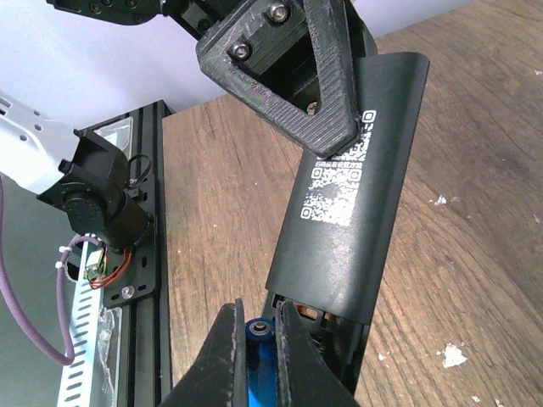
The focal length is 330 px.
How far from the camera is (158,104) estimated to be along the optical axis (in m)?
0.64

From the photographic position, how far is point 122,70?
590mm

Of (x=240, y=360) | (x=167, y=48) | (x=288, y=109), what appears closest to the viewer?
(x=240, y=360)

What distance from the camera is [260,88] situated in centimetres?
12.8

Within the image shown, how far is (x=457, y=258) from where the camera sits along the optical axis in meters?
0.32

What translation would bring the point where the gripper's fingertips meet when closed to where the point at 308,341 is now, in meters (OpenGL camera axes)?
(0.006, 0.006, 0.026)

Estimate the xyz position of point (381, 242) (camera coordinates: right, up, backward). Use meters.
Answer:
(0.034, -0.012, -0.100)

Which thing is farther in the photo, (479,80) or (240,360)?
(479,80)

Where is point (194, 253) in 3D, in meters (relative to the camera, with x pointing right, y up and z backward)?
(-0.093, -0.062, -0.411)

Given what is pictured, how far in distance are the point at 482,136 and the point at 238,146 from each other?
1.062 feet

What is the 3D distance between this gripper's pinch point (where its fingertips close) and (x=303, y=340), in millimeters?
27

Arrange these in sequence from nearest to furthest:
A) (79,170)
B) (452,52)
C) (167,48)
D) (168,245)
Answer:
(79,170), (168,245), (452,52), (167,48)

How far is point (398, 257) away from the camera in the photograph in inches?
13.42

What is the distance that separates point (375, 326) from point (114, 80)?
0.59 meters

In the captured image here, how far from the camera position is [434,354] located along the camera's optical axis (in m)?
0.28

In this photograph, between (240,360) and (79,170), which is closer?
(240,360)

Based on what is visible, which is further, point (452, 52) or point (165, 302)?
point (452, 52)

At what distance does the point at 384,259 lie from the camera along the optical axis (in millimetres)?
101

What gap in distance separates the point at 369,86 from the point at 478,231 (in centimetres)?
29.2

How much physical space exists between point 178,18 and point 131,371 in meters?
0.34

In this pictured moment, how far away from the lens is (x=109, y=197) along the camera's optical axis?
13.67 inches

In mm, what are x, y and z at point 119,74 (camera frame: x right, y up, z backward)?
(-272, 234, -593)

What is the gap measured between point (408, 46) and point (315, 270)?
0.56 metres

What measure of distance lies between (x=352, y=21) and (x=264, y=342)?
133mm

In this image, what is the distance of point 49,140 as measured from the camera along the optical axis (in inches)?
11.96

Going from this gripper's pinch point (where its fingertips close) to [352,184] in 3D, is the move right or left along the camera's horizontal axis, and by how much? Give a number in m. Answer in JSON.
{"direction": "right", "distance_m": 0.025}

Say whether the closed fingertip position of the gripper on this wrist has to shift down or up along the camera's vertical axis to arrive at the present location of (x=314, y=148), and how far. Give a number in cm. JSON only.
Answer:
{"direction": "up", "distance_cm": 5.3}
